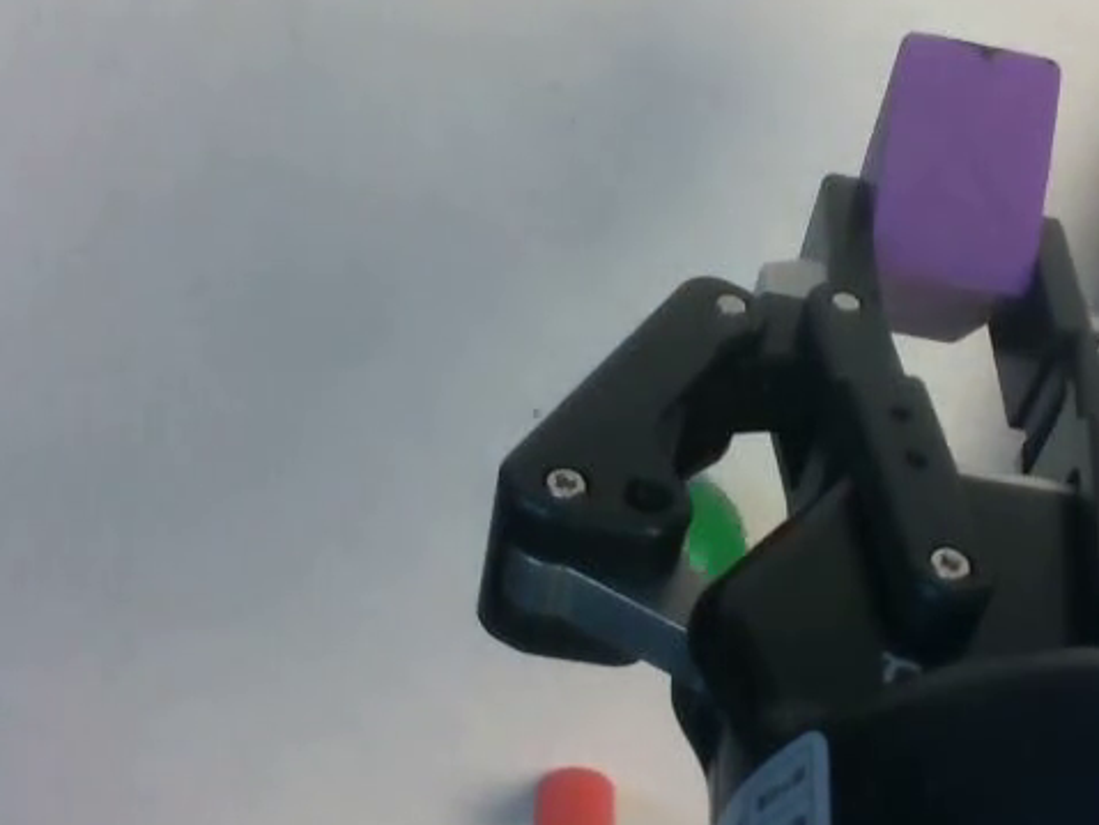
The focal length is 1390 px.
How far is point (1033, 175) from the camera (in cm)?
21.9
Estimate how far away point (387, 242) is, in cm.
36.7
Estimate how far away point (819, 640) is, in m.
0.137
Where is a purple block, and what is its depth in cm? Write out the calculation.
Pixel: (959, 157)
Edge pixels: (933, 335), (973, 44)
Apparent size = √((973 − 933)² + (335 − 44)²) = 294 px
Actual size ≈ 4.7 cm
Depth = focal length × actual size ÷ apparent size = 1390 × 4.7 ÷ 294 = 22.2 cm
